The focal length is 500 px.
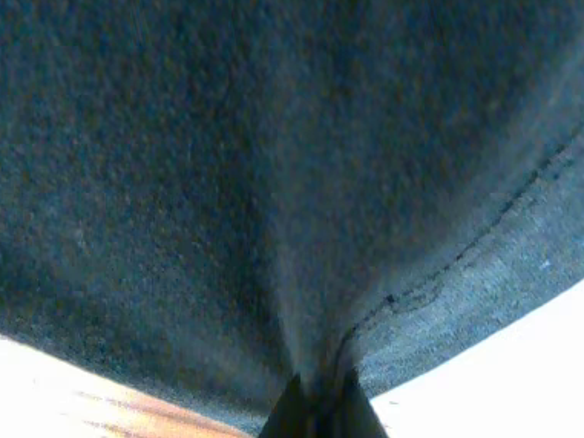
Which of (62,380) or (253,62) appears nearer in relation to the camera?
(253,62)

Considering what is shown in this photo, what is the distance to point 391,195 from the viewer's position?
0.254 ft

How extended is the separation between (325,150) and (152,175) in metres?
0.030

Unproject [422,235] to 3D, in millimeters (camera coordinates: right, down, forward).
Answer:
(21, 3, 80)

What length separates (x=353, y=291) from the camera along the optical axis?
85 millimetres

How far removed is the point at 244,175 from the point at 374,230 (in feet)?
0.076

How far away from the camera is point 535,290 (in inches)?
3.21

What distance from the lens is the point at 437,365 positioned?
0.299ft

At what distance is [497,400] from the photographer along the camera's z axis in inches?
3.63

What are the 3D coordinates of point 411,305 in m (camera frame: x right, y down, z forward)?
(0.021, 0.015, 0.086)

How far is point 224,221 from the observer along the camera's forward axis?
8.7 cm

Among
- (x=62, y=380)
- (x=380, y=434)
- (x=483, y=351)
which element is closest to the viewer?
(x=380, y=434)

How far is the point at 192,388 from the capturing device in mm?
104

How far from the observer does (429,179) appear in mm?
75

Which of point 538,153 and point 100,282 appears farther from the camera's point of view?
point 100,282

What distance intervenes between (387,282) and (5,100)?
0.227 feet

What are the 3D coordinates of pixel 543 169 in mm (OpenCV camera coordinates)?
(40, -8, 76)

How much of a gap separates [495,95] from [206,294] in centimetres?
6.0

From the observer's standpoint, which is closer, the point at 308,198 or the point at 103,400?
the point at 308,198

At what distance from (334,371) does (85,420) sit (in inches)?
2.41

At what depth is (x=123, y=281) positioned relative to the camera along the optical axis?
9.5 cm

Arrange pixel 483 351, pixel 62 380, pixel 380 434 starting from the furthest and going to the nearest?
pixel 62 380
pixel 483 351
pixel 380 434
